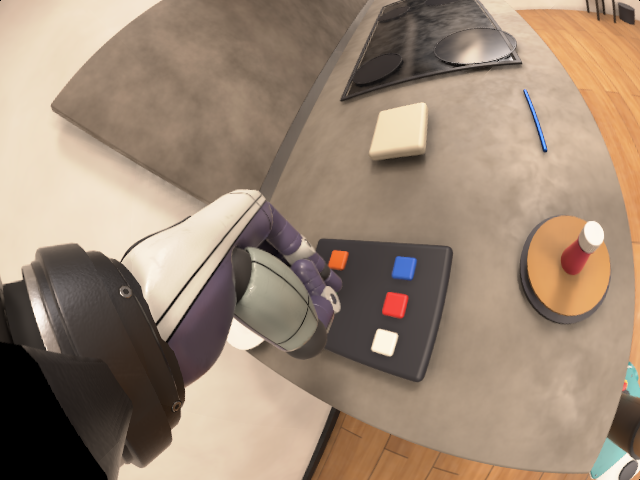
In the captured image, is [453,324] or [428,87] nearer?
[453,324]

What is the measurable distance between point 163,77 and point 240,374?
90.1 cm

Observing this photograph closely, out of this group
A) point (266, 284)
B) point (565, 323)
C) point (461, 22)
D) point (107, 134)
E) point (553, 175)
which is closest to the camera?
point (266, 284)

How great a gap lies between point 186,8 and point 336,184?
700 millimetres

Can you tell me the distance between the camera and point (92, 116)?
0.298 meters

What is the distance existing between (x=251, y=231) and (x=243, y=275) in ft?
0.082

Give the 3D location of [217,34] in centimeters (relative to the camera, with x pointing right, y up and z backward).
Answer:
(-30.0, 60.2, -47.7)

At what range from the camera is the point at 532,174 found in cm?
22.3

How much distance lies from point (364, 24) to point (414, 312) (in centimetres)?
126.4

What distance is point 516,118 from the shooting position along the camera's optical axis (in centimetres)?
25.7

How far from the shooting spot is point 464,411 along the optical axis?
180 millimetres

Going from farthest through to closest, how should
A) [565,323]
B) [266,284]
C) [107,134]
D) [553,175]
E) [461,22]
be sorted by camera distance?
1. [461,22]
2. [107,134]
3. [553,175]
4. [565,323]
5. [266,284]

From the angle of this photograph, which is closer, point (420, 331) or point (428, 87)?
point (420, 331)

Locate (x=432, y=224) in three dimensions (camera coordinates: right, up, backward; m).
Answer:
(0.151, 0.021, -0.299)

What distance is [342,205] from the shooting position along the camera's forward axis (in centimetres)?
41.9

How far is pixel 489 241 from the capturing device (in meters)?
0.241

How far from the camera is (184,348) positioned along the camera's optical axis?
0.164 feet

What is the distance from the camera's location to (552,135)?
210 millimetres

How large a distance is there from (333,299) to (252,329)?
0.200 ft

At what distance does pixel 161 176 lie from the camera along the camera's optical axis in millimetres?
457

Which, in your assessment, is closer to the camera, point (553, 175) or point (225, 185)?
point (553, 175)

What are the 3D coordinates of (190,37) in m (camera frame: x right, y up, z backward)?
(-0.353, 0.553, -0.422)

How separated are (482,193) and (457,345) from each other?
0.196 meters
